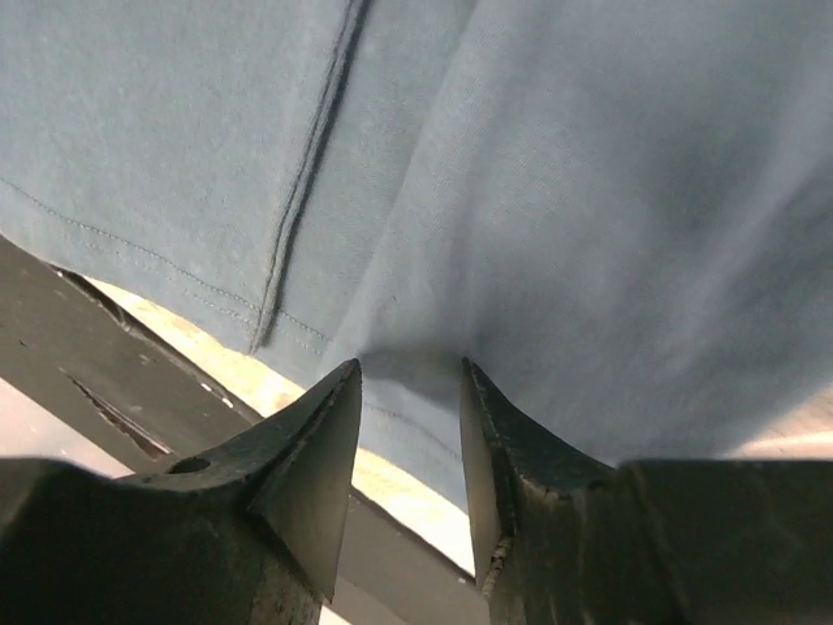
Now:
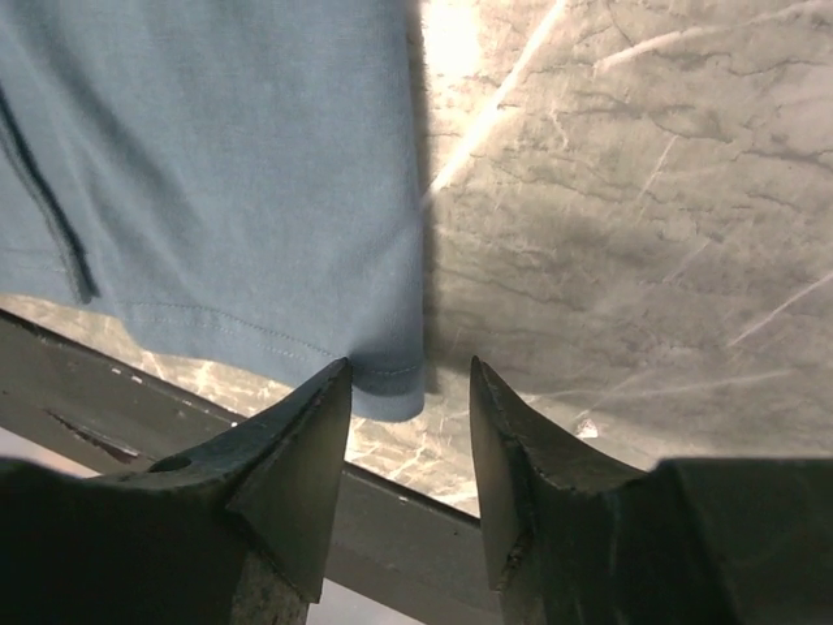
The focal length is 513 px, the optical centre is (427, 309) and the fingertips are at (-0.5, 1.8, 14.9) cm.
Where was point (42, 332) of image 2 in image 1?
[127, 320]
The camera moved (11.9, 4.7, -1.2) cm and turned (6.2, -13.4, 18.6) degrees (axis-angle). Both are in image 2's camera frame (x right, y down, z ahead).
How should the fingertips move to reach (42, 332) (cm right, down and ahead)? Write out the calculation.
Match in image 1: (127, 320)
Lens distortion: small
Without the rotation = (127, 320) rotated by (-6.2, 13.4, -18.6) degrees = (291, 441)
Shift in x = 291 - 42 = 249 px
Pixels from centre = 291 - 427 = -136 px
Depth = (focal length * move right - pixels from centre * move ahead) / shift = (513 * 11.9 - (-136) * (-1.2)) / 249 = (6104.7 - 163.2) / 249 = 5941.5 / 249 = 23.9 cm
Right of the camera ~ -18.2 cm
Down from the camera ~ 1.1 cm
From the fingertips = (right, down, depth) - fingertips = (-18.2, 1.1, 23.9) - (-0.5, 1.8, 14.9) = (-17.7, -0.7, 9.0) cm
Is that point where the fingertips would close? no
